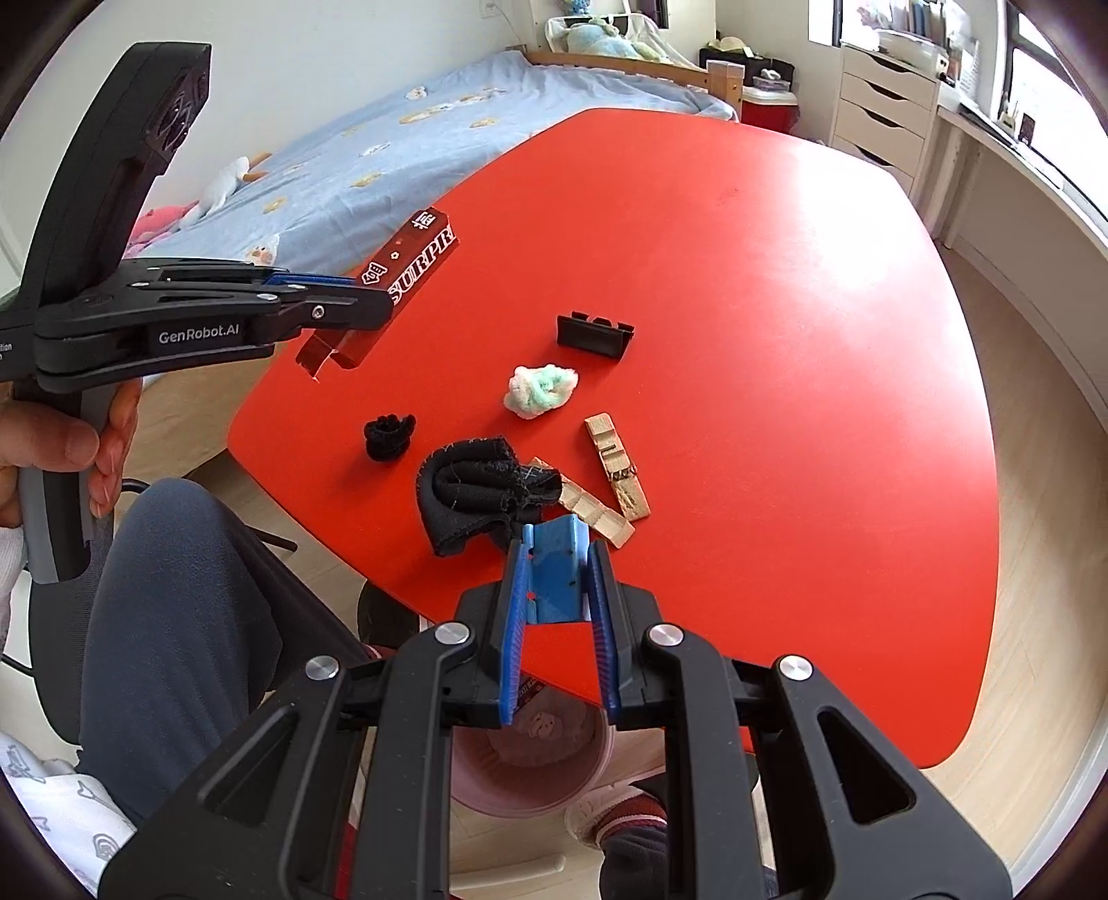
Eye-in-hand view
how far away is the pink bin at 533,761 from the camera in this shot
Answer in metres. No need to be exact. Its depth is about 0.47 metres.
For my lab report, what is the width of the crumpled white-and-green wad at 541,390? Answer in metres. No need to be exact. roughly 0.03 metres
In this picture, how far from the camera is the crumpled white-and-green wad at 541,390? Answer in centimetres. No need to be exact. The camera is 21 centimetres from the crumpled white-and-green wad at 541,390.
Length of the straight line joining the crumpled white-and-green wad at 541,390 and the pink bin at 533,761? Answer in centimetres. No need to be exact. Roughly 53 centimetres in a straight line.
